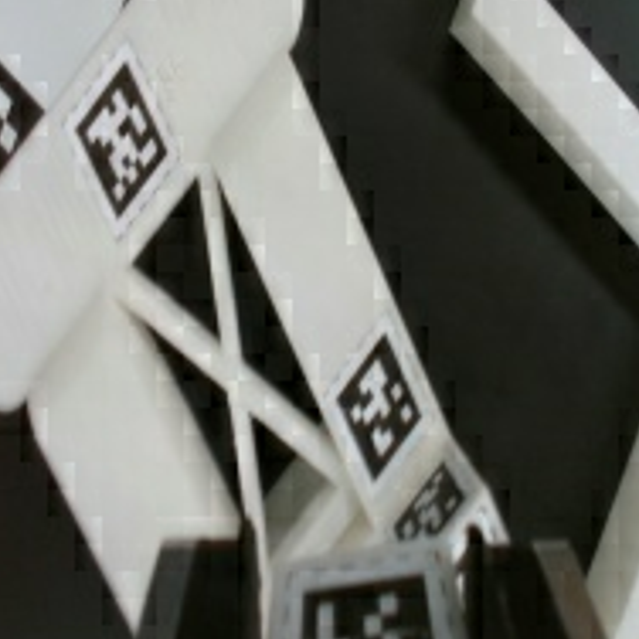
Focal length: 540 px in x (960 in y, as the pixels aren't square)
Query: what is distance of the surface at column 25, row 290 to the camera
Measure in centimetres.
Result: 17.1 centimetres.
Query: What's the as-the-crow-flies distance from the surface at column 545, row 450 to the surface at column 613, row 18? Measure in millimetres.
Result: 128 millimetres.
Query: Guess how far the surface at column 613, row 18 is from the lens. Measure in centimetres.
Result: 26.7 centimetres.
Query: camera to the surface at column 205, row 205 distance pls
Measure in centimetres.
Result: 17.4 centimetres.
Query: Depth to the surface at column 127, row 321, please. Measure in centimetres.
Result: 17.3 centimetres.
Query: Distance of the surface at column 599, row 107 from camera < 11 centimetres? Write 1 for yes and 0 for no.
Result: 0
